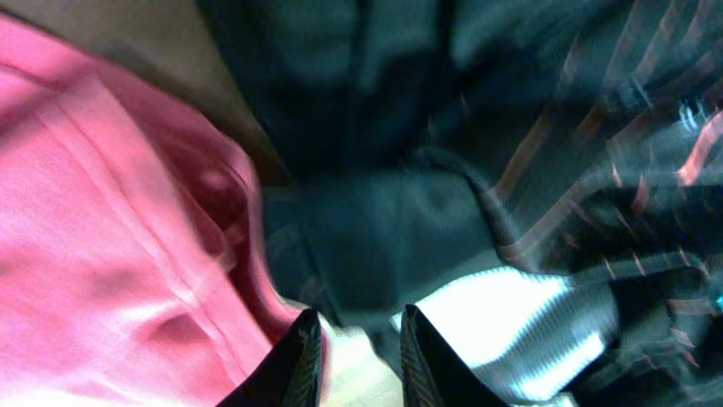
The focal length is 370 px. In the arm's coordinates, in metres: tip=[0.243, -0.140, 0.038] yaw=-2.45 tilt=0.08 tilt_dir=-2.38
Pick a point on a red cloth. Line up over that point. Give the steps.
Red cloth: at (131, 328)
Going straight down, the gripper lands at: (356, 324)
Error right in the image ≈ -0.079 m
Error up in the image ≈ -0.024 m
Image right, in the arm's axes = (cos(yaw), sin(yaw)) = (cos(-2.45), sin(-2.45)) = (-0.770, -0.638)
Image up, in the arm's axes = (-sin(yaw), cos(yaw)) = (0.638, -0.770)
Move = error right * image right + error up * image up = -0.079 * (-0.770, -0.638) + (-0.024) * (0.638, -0.770) = (0.046, 0.069) m
Target = tip + move = (0.243, -0.140) + (0.046, 0.069) = (0.289, -0.071) m
Length of the move = sqrt(0.046^2 + 0.069^2) = 0.083 m
Lined up to begin with (within 0.02 m)? 0.083 >= 0.02, so no
